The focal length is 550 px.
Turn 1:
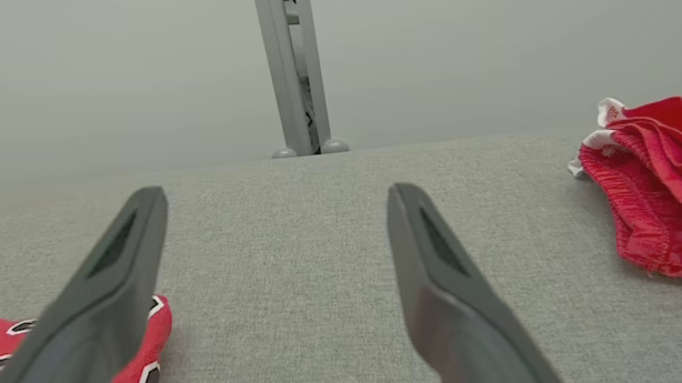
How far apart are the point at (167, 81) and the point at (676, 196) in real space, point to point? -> 60.1 cm.
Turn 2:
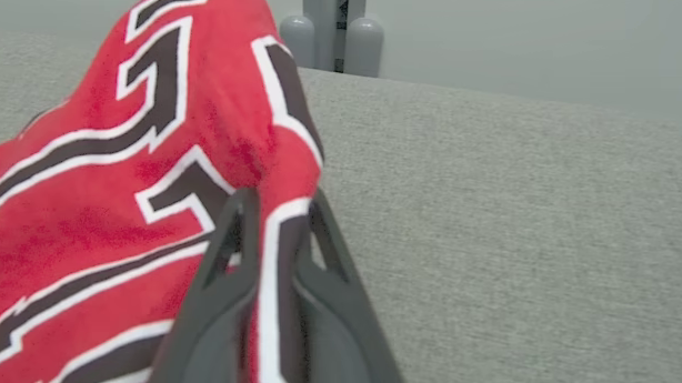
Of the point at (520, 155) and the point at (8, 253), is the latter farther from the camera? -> Nope.
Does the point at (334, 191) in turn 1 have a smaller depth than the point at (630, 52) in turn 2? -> Yep.
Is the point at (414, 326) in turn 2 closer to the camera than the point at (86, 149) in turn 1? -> Yep.
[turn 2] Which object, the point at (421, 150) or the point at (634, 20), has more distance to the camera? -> The point at (634, 20).
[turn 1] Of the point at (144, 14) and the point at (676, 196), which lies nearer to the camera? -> The point at (676, 196).
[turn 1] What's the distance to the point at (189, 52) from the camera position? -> 69.0 cm.
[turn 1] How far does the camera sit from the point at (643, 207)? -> 31.2 cm.
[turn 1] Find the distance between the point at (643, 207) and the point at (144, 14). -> 58.6 cm.
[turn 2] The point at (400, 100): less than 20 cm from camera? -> Nope.
